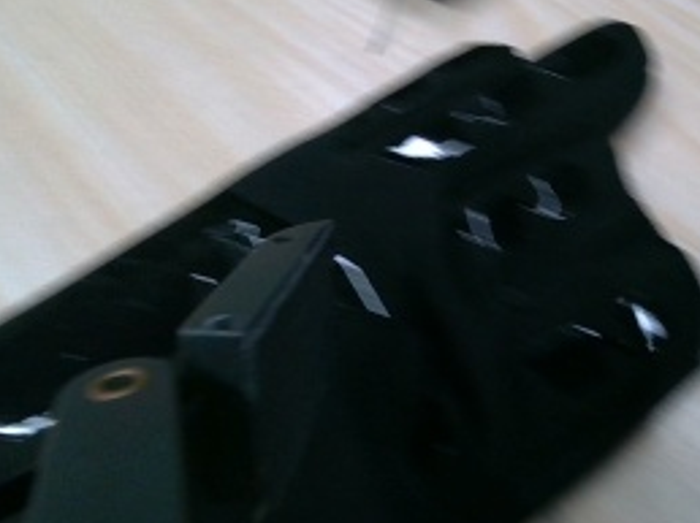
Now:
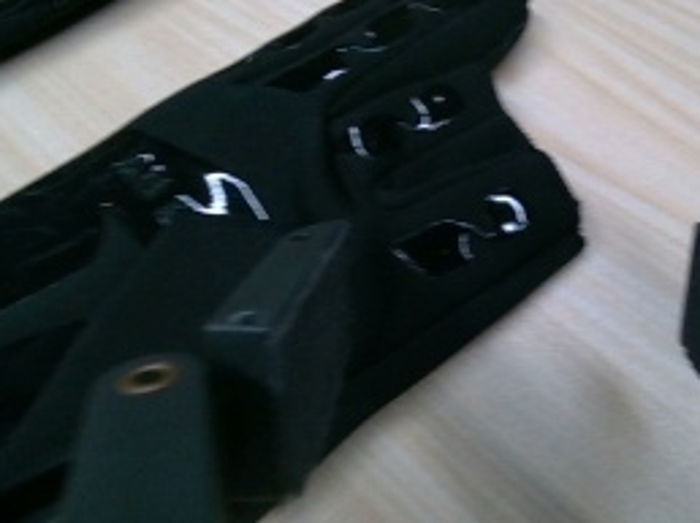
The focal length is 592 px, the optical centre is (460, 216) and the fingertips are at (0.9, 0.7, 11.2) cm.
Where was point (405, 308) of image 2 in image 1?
[532, 429]
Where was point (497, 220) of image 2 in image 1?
[632, 331]
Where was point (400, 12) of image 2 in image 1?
[524, 78]
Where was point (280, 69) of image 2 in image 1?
[392, 135]
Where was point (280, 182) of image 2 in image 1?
[397, 269]
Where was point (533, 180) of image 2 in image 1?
[666, 279]
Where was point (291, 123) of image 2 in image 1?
[407, 200]
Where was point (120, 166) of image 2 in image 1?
[212, 233]
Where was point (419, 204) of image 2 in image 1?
[545, 304]
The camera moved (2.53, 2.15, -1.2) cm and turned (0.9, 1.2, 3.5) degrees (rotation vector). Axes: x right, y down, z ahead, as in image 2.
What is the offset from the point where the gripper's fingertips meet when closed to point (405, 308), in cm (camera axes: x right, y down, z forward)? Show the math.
In image 1: (532, 429)
Lens distortion: small
Corrected for the turn = (532, 429) rotated by (-0.9, -1.2, -3.5) degrees = (533, 435)
Parallax in x = 533 - 405 = 128 px
Pixels from centre = 533 - 460 = 73 px
Depth = (focal length · move right - pixels from centre · move ahead) / parallax = (592 · 2.53 - 73 · (-1.2)) / 128 = (1497.76 - (-87.6)) / 128 = 1585.36 / 128 = 12.4 cm
Right of the camera = (x - centre x) · depth / focal length = (405 - 460) · 12.4 / 592 = -1.2 cm
Down from the camera = (y - centre y) · depth / focal length = (308 - 216) · 12.4 / 592 = 1.9 cm
From the fingertips = (right, down, depth) - fingertips = (-1.2, 1.9, 12.4) - (0.9, 0.7, 11.2) = (-2.1, 1.2, 1.2) cm
Between the fingers? maybe
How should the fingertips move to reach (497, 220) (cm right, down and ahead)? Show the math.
In image 1: (632, 331)
Lens distortion: small
Corrected for the turn = (632, 331) rotated by (-0.9, -1.2, -3.5) degrees = (626, 330)
Parallax in x = 626 - 497 = 129 px
Pixels from centre = 626 - 460 = 166 px
Depth = (focal length · move right - pixels from centre · move ahead) / parallax = (592 · 2.53 - 166 · (-1.2)) / 129 = (1497.76 - (-199.2)) / 129 = 1696.96 / 129 = 13.2 cm
Right of the camera = (x - centre x) · depth / focal length = (497 - 460) · 13.2 / 592 = 0.8 cm
Down from the camera = (y - centre y) · depth / focal length = (220 - 216) · 13.2 / 592 = 0.1 cm
From the fingertips = (right, down, depth) - fingertips = (0.8, 0.1, 13.2) - (0.9, 0.7, 11.2) = (-0.1, -0.6, 2.0) cm
Between the fingers? no
